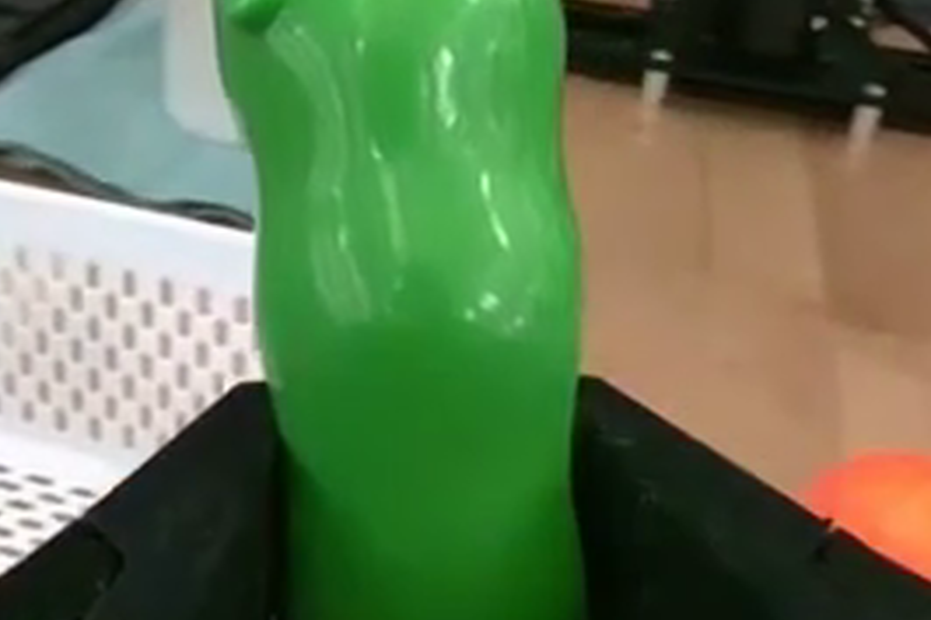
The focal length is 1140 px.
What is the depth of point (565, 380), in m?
0.09
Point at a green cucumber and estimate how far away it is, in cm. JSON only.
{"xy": [393, 194], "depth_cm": 8.1}
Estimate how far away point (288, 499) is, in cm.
8.7
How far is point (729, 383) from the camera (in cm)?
39.9
